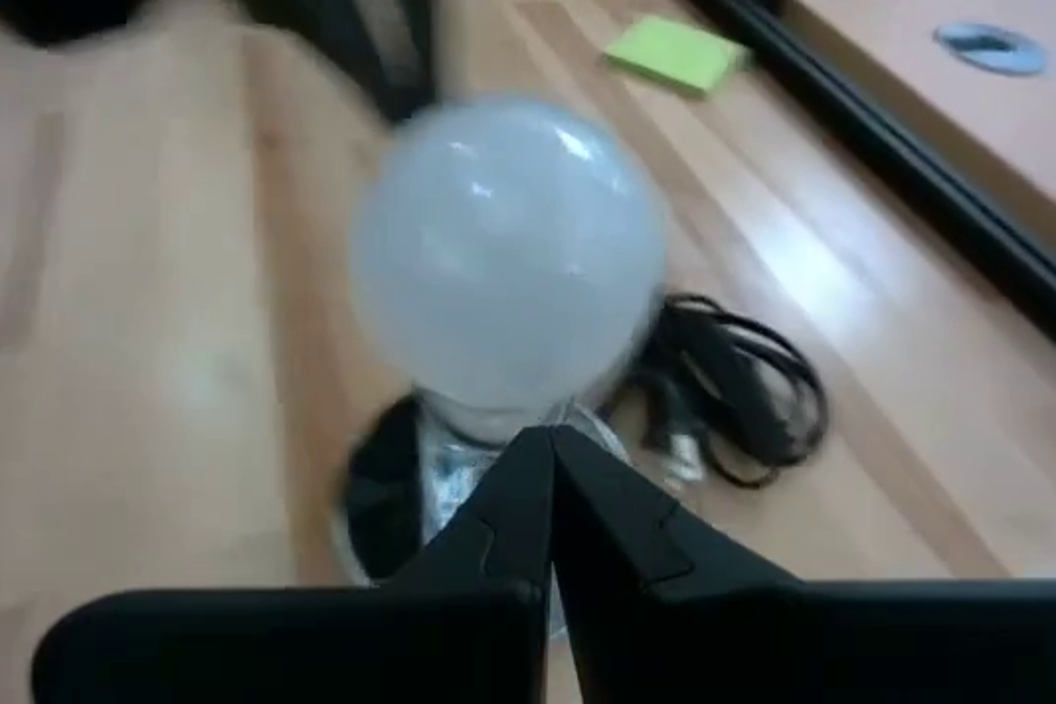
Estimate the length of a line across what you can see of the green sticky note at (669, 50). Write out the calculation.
Real span: about 7.4 cm
Opposite edges: (624, 33), (726, 72)
Span in the image = sqrt((726 - 624)^2 + (72 - 33)^2) = 109 px
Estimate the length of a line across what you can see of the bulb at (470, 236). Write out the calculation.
Real span: about 6.2 cm
Opposite edges: (374, 186), (642, 327)
Span in the image = sqrt((642 - 374)^2 + (327 - 186)^2) = 303 px
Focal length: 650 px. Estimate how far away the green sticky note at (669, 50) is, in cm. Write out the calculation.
Distance = focal length * real span / span in the image = 650 * 7.4 / 109 = 44.1 cm
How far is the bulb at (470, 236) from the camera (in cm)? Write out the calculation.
Distance = focal length * real span / span in the image = 650 * 6.2 / 303 = 13.3 cm
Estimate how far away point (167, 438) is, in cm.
23.1
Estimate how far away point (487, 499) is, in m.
0.08
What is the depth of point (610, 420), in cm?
25.0
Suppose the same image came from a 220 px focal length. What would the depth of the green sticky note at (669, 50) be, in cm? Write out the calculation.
Distance = focal length * real span / span in the image = 220 * 7.4 / 109 = 14.9 cm
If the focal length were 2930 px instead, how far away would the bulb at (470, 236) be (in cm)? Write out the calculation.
Distance = focal length * real span / span in the image = 2930 * 6.2 / 303 = 60.0 cm
